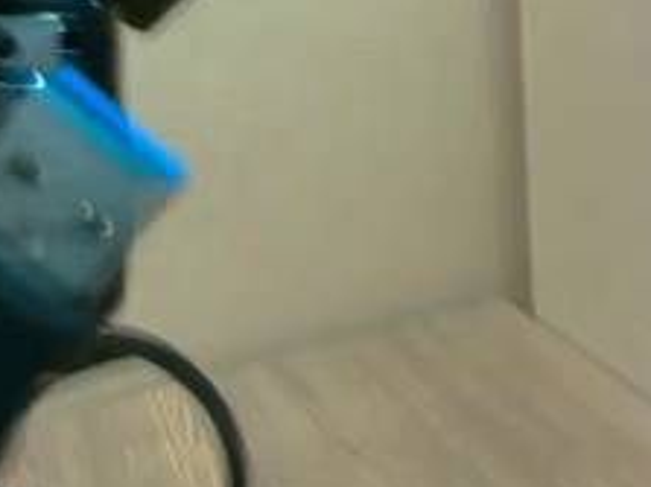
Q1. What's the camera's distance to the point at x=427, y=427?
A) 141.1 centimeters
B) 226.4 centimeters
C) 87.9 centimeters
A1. C

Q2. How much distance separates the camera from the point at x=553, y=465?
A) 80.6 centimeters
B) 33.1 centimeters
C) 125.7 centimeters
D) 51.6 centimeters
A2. A

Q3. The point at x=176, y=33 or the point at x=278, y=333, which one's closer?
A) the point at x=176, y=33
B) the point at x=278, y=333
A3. A

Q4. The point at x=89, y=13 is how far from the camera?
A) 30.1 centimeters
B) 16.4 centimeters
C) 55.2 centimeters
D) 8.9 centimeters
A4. B

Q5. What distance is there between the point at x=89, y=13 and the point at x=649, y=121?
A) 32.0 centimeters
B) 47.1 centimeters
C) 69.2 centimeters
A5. C

